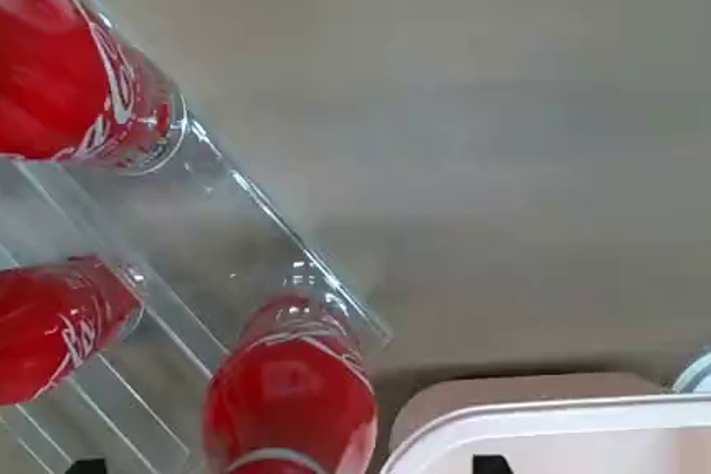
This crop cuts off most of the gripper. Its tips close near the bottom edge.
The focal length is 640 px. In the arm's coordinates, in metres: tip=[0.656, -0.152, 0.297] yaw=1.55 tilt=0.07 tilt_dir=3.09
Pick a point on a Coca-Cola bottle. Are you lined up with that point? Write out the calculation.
Coca-Cola bottle: pixel (280, 466)
Spot straight below the gripper: (296, 462)
Offset right in the image ≈ -0.001 m
Offset up in the image ≈ 0.012 m
Image right, in the arm's axes = (cos(yaw), sin(yaw)) = (cos(1.55), sin(1.55)) = (0.021, 1.000)
Image up, in the arm's axes = (-sin(yaw), cos(yaw)) = (-1.000, 0.021)
Move = offset right · image right + offset up · image up = -0.001 · (0.021, 1.000) + 0.012 · (-1.000, 0.021) = (-0.012, -0.001) m
Target = tip + move = (0.656, -0.152) + (-0.012, -0.001) = (0.644, -0.153) m
Distance to move = √((-0.012)² + (-0.001)²) = 0.012 m
Lined up (within 0.02 m)? 0.012 < 0.02, so yes
